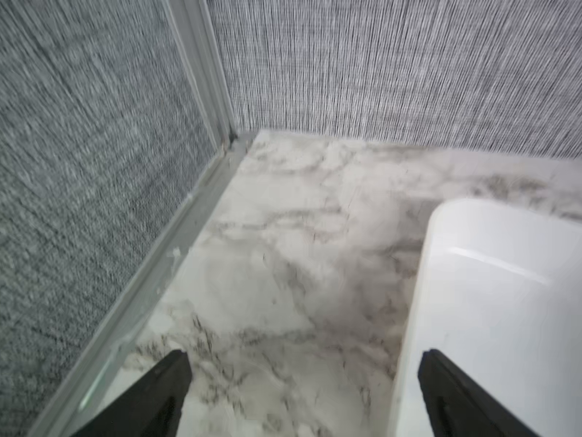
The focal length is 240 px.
Prompt: Now find how far the storage box at 527,321 is from the point at 447,157. A rough figure will do. Answer in a sentence.
Response: The vector from the point at 447,157 to the storage box at 527,321 has a length of 9 in.

Prompt: Tell me the distance from the camera to the storage box at 527,321. A rough figure will do. Answer in a sentence.
Response: The camera sees the storage box at 527,321 at a depth of 8 in.

Prompt: Need the closer of the point at 144,100 and the point at 34,342 to the camera. Answer in a sentence.
Response: Between the point at 144,100 and the point at 34,342, the one that comes first in depth is the point at 34,342.

